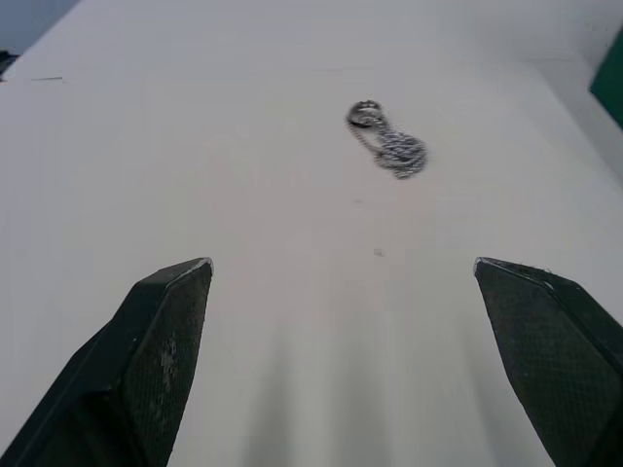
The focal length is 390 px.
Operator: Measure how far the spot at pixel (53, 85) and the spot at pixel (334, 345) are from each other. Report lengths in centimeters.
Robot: Approx. 34.9 cm
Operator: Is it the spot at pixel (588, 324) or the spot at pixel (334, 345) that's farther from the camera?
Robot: The spot at pixel (334, 345)
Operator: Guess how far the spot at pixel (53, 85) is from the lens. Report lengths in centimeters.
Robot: Approx. 34.0 cm
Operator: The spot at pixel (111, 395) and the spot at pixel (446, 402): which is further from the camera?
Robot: The spot at pixel (446, 402)
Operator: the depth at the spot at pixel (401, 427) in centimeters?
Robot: Approx. 13.6 cm
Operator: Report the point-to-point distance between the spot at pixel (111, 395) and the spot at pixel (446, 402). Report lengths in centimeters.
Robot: Approx. 12.1 cm
